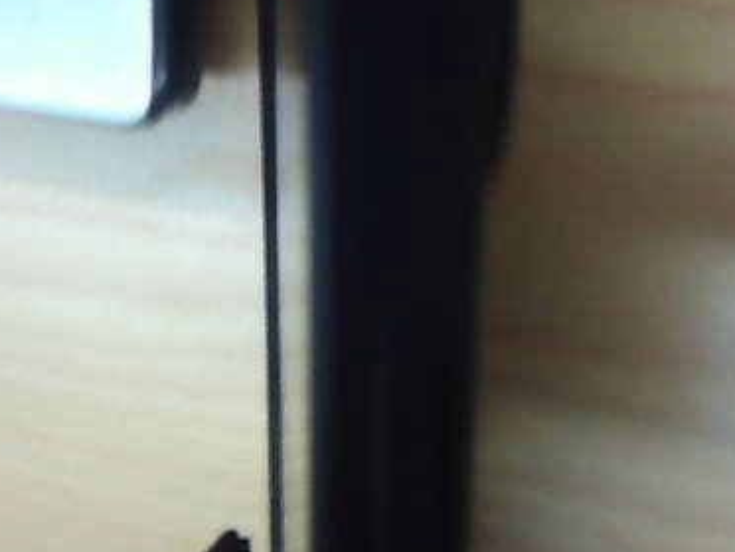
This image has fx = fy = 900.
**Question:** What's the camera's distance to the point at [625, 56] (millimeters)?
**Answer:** 111

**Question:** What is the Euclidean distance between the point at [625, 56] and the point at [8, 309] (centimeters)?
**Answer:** 10

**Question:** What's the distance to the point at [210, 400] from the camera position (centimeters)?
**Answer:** 15

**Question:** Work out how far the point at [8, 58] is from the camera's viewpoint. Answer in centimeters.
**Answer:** 11

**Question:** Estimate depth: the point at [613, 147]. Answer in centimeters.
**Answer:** 12

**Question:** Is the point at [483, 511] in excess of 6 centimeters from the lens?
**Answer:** yep

